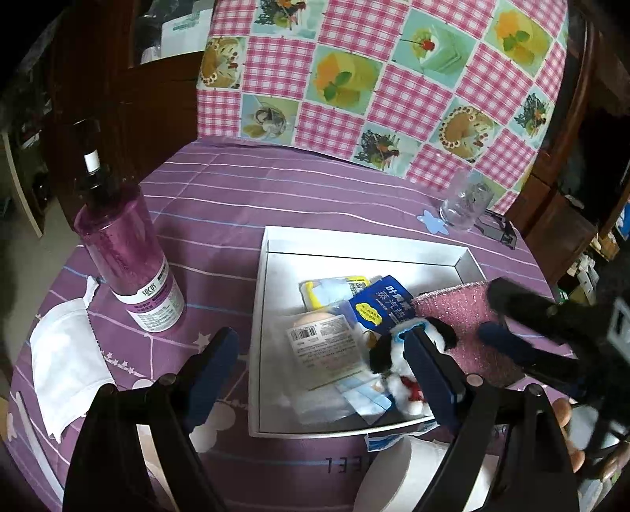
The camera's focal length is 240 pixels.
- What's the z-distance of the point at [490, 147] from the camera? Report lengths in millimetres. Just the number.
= 351
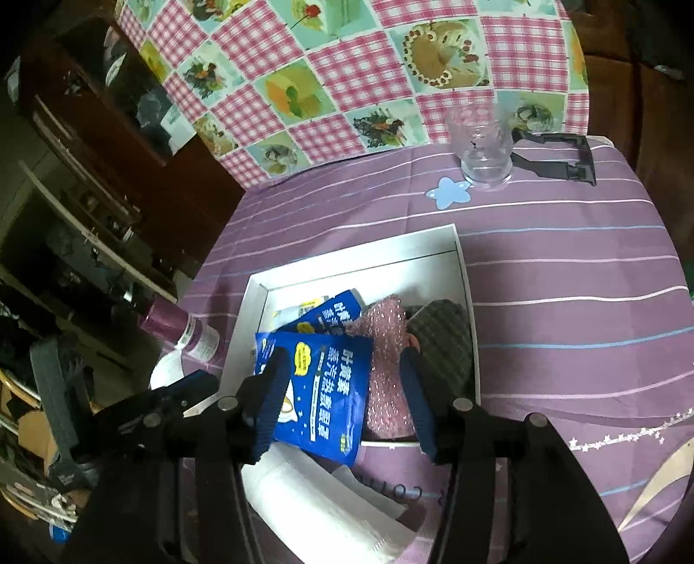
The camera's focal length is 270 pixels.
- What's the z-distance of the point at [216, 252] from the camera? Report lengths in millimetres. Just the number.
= 566
